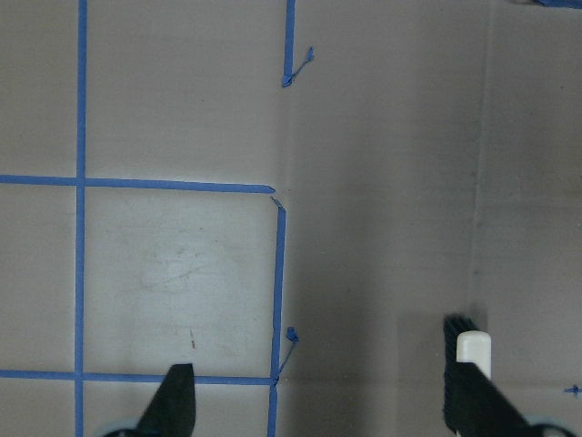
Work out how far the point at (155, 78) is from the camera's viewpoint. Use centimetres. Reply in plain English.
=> Depth: 49.4 centimeters.
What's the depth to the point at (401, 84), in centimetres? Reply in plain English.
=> Depth: 50.5 centimeters.
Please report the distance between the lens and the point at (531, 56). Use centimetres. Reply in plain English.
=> Somewhere near 50.8 centimeters.
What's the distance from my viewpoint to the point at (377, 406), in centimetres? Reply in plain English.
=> Maybe 53.4 centimeters.
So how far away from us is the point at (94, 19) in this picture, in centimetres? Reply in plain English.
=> Somewhere near 48.6 centimeters.
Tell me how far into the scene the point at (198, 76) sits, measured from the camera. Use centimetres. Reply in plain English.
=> That's 49.6 centimeters.
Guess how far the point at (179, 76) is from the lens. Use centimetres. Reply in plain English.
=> It's about 49.5 centimeters away.
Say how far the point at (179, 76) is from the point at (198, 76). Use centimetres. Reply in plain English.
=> Best guess: 2.2 centimeters.
